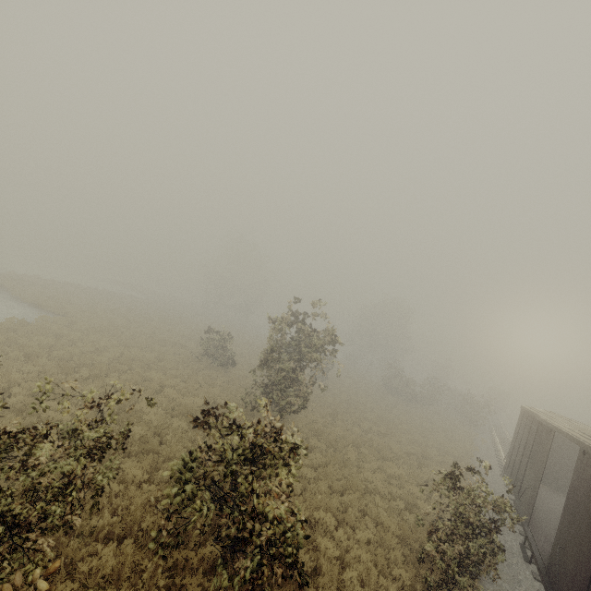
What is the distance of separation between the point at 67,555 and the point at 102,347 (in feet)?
46.5

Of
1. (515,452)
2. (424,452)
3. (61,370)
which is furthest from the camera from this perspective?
(424,452)

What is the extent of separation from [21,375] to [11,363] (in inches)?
40.8

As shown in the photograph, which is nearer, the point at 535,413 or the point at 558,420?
the point at 558,420

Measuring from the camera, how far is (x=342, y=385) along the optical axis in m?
31.7

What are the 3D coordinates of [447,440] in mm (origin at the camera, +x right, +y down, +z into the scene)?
(12964, 12334, 25219)

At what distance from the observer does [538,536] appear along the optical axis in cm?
952

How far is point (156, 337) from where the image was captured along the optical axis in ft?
79.2

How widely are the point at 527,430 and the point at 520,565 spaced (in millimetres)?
5902

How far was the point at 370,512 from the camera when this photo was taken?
1049 centimetres

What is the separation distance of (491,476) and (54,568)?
2334 centimetres

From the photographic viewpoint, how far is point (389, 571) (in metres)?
8.32

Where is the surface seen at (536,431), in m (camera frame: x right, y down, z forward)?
(10.08, 5.69, 12.34)

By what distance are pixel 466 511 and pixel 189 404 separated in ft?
37.5

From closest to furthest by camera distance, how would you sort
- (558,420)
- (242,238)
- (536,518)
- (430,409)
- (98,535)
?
(98,535) < (536,518) < (558,420) < (430,409) < (242,238)

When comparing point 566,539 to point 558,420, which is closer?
point 566,539

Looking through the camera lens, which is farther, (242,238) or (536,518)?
(242,238)

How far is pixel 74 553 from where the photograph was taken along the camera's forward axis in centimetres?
575

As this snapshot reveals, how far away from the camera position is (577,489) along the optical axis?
732 centimetres

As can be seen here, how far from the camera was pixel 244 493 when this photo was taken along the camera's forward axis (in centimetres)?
670

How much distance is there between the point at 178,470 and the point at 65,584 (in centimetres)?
235
